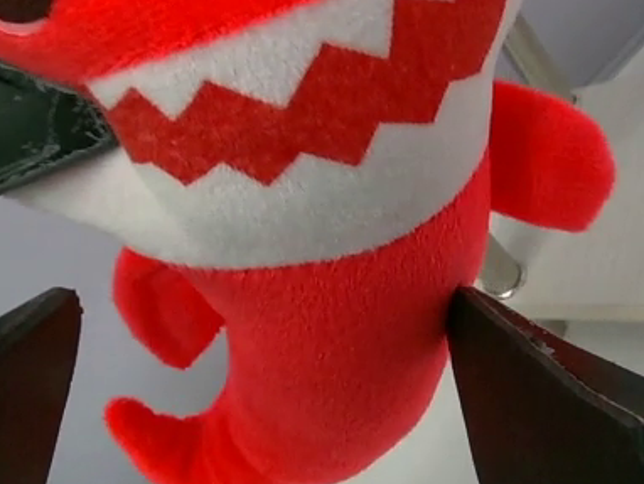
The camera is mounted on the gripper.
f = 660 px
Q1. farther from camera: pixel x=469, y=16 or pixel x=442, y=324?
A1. Pixel x=442, y=324

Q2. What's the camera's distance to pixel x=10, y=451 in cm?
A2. 10.9cm

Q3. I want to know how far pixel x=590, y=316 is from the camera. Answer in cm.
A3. 40.5cm

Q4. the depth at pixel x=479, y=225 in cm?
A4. 13.7cm

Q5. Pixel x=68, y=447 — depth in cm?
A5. 59.8cm

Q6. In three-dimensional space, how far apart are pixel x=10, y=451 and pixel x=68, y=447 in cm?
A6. 54.3cm

